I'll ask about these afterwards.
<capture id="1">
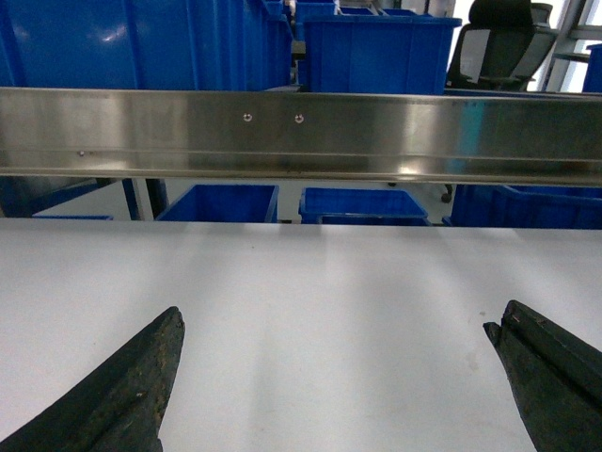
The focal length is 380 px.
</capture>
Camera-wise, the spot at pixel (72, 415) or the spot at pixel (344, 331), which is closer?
The spot at pixel (72, 415).
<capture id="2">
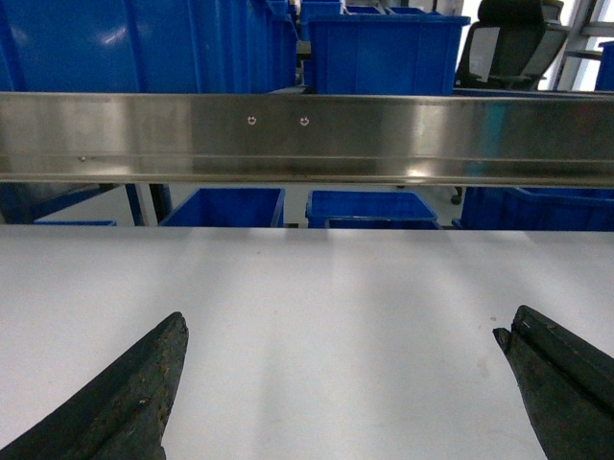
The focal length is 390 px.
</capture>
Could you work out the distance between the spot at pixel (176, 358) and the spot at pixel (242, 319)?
295 mm.
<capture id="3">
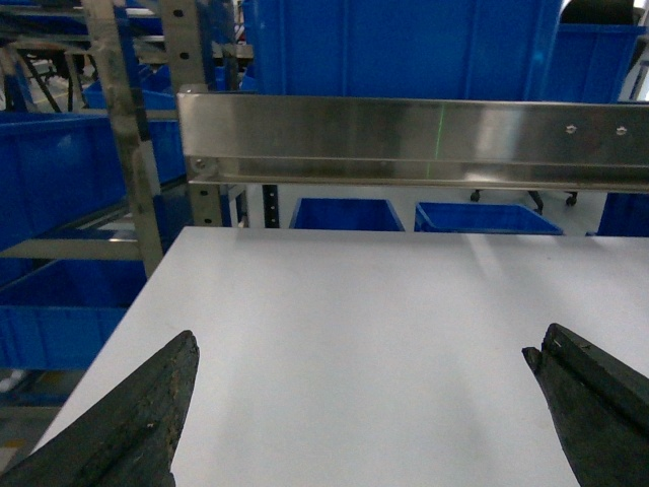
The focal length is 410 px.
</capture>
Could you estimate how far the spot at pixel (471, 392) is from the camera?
336 mm.
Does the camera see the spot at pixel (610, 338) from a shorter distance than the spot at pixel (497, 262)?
Yes.
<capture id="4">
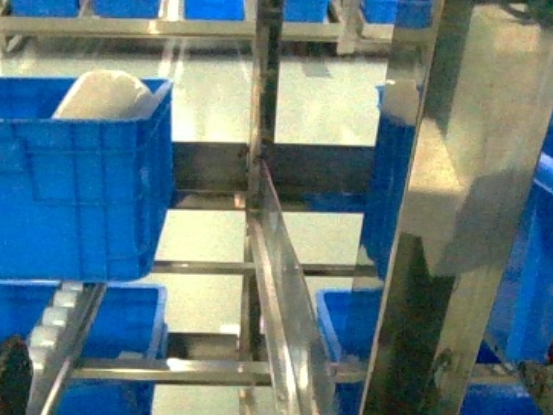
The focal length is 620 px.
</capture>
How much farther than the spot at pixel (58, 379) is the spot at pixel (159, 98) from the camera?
227 mm.
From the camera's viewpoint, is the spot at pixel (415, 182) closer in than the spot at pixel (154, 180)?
Yes.
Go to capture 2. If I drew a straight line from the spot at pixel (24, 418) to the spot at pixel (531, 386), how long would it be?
349 mm.
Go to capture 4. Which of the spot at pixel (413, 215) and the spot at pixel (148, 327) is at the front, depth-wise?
The spot at pixel (413, 215).
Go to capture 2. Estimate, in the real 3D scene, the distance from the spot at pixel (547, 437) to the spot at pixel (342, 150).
386 mm.
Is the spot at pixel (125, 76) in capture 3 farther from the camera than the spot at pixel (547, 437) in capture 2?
Yes.
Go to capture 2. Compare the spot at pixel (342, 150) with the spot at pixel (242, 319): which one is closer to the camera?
The spot at pixel (242, 319).
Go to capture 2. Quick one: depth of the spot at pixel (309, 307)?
397 mm.
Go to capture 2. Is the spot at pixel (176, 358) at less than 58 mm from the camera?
No.
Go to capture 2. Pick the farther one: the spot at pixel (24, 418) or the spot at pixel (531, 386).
The spot at pixel (24, 418).
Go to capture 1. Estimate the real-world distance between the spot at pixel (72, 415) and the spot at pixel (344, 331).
314 mm.
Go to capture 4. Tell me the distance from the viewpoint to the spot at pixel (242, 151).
1002 mm.
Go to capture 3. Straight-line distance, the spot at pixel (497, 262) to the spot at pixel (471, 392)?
218 mm.
